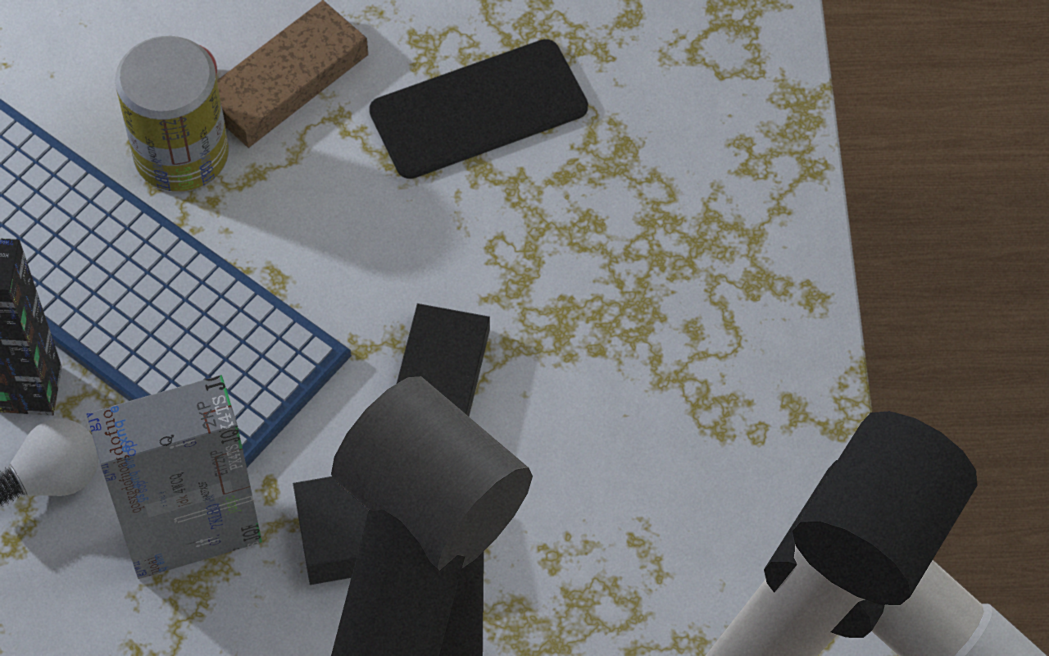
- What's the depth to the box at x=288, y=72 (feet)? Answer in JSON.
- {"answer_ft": 6.4}
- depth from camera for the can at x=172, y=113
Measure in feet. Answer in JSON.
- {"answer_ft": 6.0}
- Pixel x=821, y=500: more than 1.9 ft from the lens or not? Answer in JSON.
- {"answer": true}
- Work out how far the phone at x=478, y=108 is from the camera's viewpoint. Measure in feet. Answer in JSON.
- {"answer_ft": 6.4}
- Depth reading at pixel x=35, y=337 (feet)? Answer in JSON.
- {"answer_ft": 5.7}
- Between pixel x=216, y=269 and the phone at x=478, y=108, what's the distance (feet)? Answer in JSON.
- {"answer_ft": 0.8}
